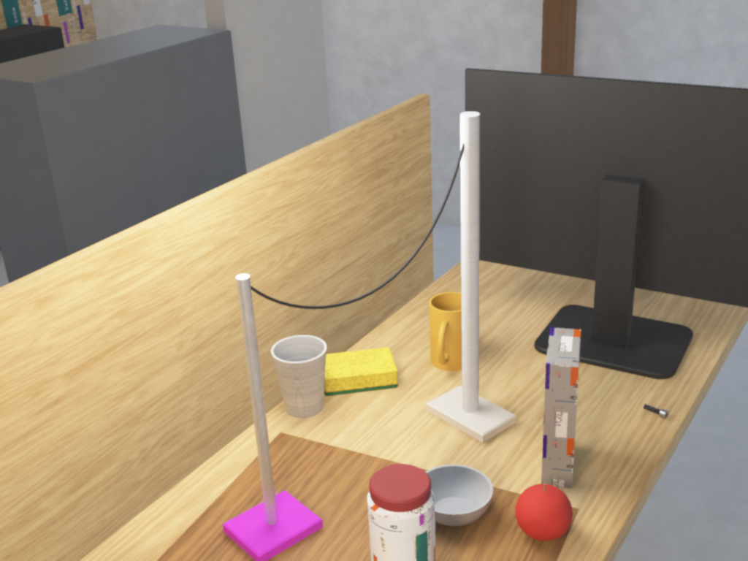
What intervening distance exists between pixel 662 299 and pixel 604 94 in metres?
0.445

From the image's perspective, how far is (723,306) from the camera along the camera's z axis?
154.9 cm

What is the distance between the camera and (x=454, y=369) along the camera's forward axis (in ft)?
4.593

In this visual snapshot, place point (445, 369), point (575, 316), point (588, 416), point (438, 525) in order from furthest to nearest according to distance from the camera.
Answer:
point (575, 316)
point (445, 369)
point (588, 416)
point (438, 525)

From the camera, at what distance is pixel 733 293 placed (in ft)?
4.347

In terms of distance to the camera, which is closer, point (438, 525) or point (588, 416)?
point (438, 525)

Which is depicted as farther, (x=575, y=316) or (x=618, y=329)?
(x=575, y=316)

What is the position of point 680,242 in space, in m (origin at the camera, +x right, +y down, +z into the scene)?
(0.448, -0.055, 1.334)

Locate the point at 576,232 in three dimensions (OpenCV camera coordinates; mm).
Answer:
(313, -74, 1409)

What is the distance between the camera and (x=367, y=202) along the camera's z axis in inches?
68.33

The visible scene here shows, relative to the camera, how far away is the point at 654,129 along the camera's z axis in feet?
4.219

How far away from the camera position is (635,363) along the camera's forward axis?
4.520ft

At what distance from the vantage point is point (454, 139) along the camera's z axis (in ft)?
11.746

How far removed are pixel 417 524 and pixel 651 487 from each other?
15.74 inches

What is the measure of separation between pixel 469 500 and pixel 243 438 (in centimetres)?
33.7

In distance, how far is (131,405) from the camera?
1306 millimetres

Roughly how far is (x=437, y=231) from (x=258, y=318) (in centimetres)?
223.0
